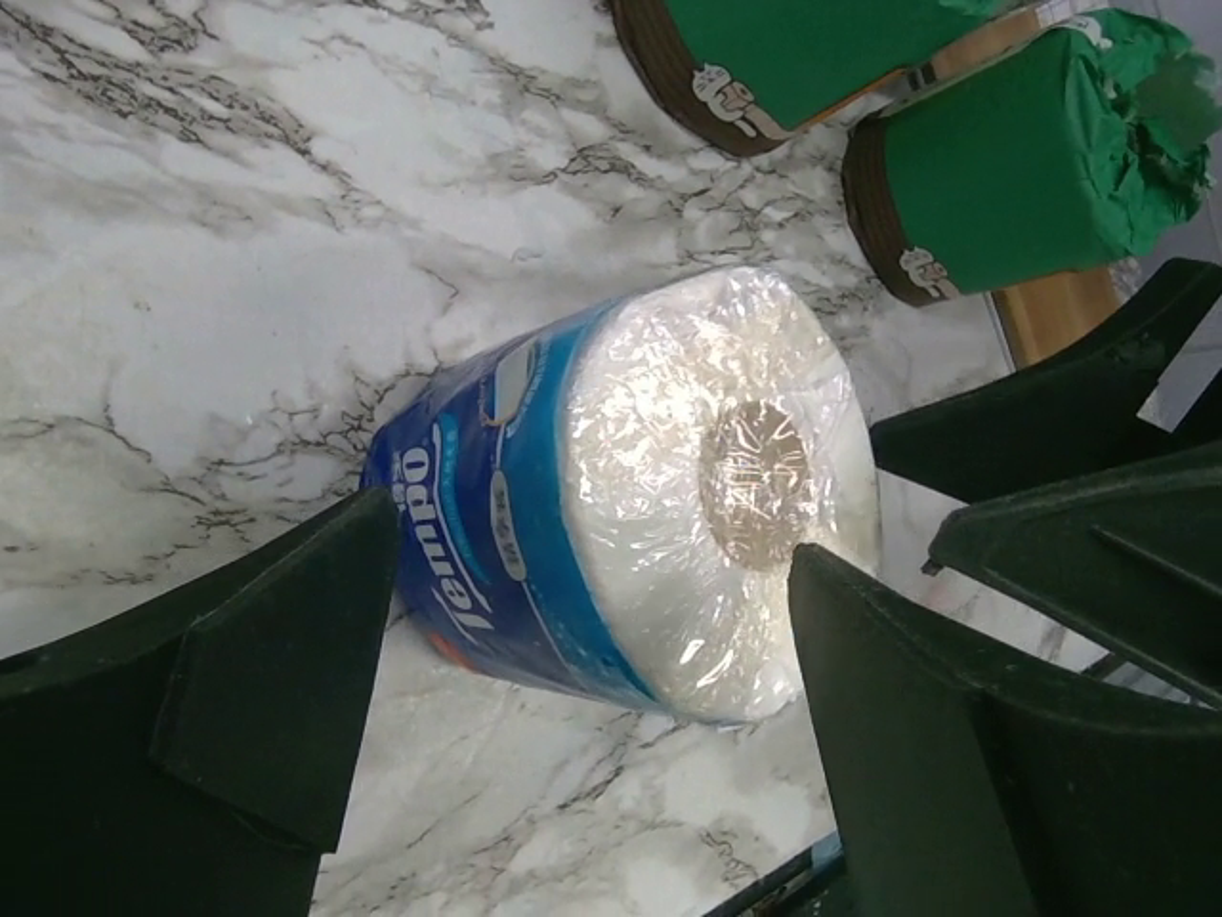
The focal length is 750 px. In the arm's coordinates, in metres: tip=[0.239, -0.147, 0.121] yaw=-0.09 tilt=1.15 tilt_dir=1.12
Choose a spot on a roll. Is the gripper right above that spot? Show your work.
Roll: at (608, 486)
Spot straight below the gripper: (584, 561)
Error right in the image ~ 0.001 m
Error up in the image ~ 0.014 m
Image right, in the arm's axes = (cos(yaw), sin(yaw)) = (cos(-0.09), sin(-0.09)) = (0.996, -0.090)
Image up, in the arm's axes = (-sin(yaw), cos(yaw)) = (0.090, 0.996)
Move = error right * image right + error up * image up = 0.001 * (0.996, -0.090) + 0.014 * (0.090, 0.996) = (0.002, 0.014) m
Target = tip + move = (0.239, -0.147) + (0.002, 0.014) = (0.241, -0.133) m
Distance to move = sqrt(0.002**2 + 0.014**2) = 0.014 m
Lined up (within 0.02 m)? 0.014 < 0.02, so yes
